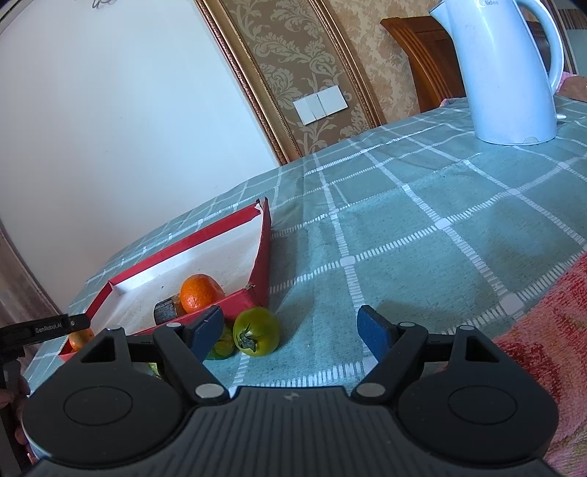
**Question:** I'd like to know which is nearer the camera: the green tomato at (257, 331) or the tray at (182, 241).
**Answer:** green tomato

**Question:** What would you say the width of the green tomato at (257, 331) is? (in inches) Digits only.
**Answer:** 1.2

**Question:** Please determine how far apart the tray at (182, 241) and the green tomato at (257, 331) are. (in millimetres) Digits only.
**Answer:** 262

